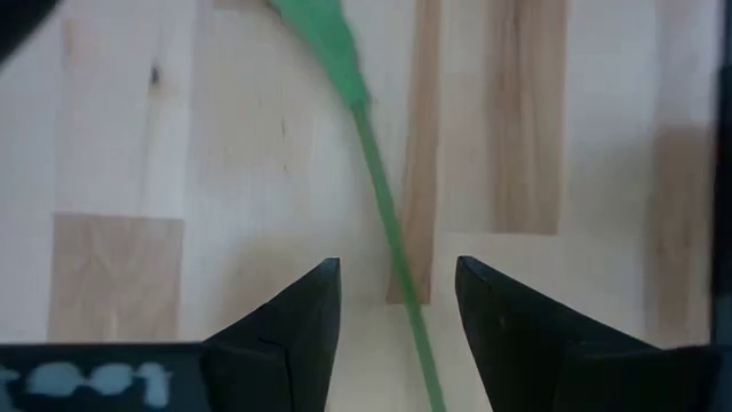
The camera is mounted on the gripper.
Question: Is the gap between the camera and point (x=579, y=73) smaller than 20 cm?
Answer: yes

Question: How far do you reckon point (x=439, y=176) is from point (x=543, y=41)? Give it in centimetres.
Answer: 6 cm

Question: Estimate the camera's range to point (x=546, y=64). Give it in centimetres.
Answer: 13 cm

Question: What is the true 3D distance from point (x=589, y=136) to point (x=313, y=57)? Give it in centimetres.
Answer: 10 cm

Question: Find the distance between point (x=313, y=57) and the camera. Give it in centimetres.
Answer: 13 cm

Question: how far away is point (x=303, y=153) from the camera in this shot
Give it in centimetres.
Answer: 13 cm

